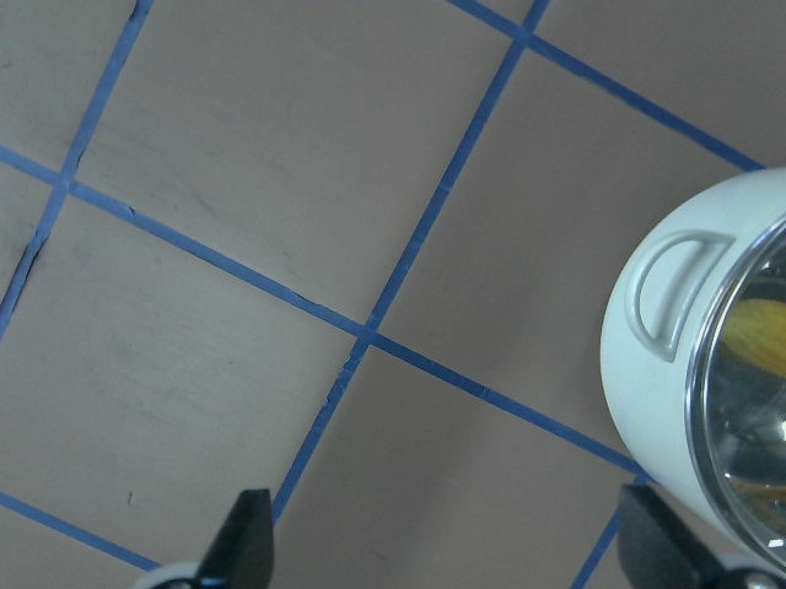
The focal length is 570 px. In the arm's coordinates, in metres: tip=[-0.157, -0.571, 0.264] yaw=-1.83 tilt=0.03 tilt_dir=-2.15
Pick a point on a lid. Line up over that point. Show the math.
Lid: at (752, 368)
Spot straight below the gripper: (404, 334)
Offset right in the image ≈ 0.230 m
Offset up in the image ≈ -0.019 m
Image right, in the arm's axes = (cos(yaw), sin(yaw)) = (cos(-1.83), sin(-1.83)) = (-0.256, -0.967)
Image up, in the arm's axes = (-sin(yaw), cos(yaw)) = (0.967, -0.256)
Move = offset right · image right + offset up · image up = 0.230 · (-0.256, -0.967) + (-0.019) · (0.967, -0.256) = (-0.077, -0.218) m
Target = tip + move = (-0.157, -0.571) + (-0.077, -0.218) = (-0.234, -0.789) m
Length of the move = √((-0.077)² + (-0.218)²) = 0.231 m
Lined up to begin with (within 0.02 m)? 0.231 ≥ 0.02, so no
